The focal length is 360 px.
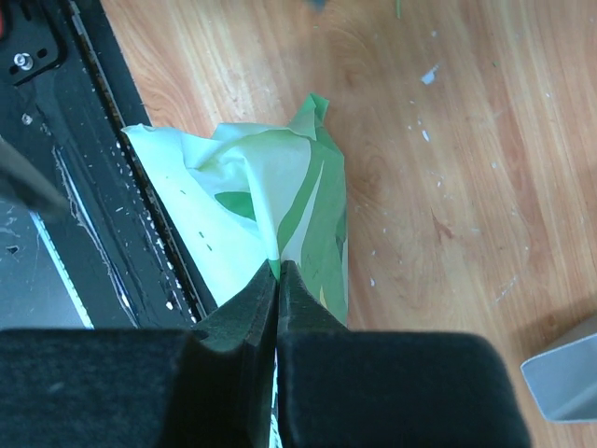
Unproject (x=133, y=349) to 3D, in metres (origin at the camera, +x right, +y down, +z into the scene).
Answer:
(-0.015, 0.011, 0.032)

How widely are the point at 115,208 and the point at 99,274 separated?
74 mm

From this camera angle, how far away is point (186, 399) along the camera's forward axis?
34mm

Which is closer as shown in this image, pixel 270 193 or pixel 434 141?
pixel 270 193

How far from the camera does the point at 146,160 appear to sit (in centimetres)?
16.1

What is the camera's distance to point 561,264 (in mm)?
272

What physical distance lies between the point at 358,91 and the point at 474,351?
0.880ft

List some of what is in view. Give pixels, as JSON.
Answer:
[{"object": "bag", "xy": [252, 215]}]

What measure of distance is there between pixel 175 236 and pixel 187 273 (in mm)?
37

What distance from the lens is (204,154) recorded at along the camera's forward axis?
0.365ft

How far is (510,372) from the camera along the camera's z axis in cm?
30.0

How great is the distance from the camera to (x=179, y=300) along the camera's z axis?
35.4cm

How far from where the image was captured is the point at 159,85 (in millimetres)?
307

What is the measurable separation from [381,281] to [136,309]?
245mm

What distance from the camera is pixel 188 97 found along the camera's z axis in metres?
0.30

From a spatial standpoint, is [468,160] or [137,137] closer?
[137,137]

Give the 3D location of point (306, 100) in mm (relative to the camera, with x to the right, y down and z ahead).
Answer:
(8, -94, 282)

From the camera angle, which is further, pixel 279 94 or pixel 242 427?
pixel 279 94
